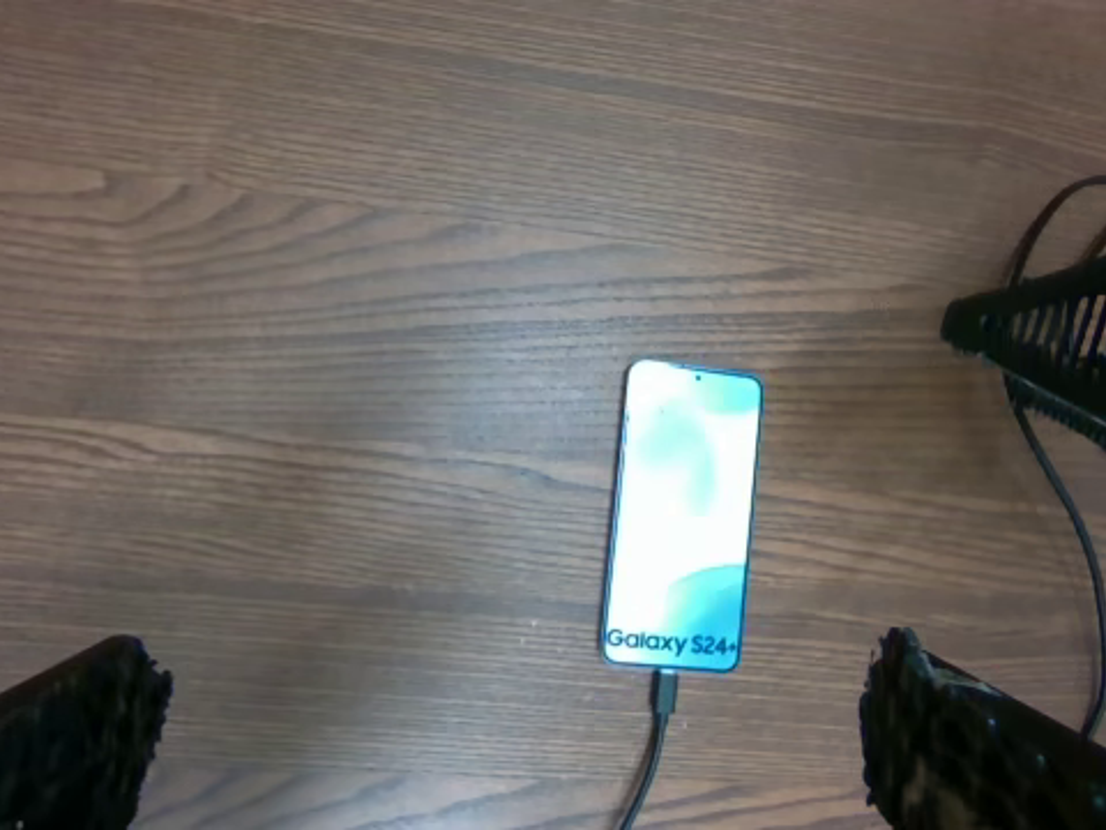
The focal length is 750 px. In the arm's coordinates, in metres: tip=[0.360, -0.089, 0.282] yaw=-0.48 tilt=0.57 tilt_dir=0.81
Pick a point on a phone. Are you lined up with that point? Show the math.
Phone: at (692, 404)
Going straight down, the gripper lands at: (421, 529)
Gap right in the picture ~ 0.142 m
Gap up in the picture ~ 0.066 m
Picture right, in the arm's axes = (cos(yaw), sin(yaw)) = (cos(-0.48), sin(-0.48)) = (0.887, -0.462)
Picture up, in the arm's axes = (-sin(yaw), cos(yaw)) = (0.462, 0.887)
Move = gap right * picture right + gap up * picture up = 0.142 * (0.887, -0.462) + 0.066 * (0.462, 0.887) = (0.156, -0.007) m
Target = tip + move = (0.360, -0.089) + (0.156, -0.007) = (0.516, -0.096) m
Distance to move = sqrt(0.156**2 + (-0.007)**2) = 0.156 m
Lined up (within 0.02 m)? 0.156 >= 0.02, so no
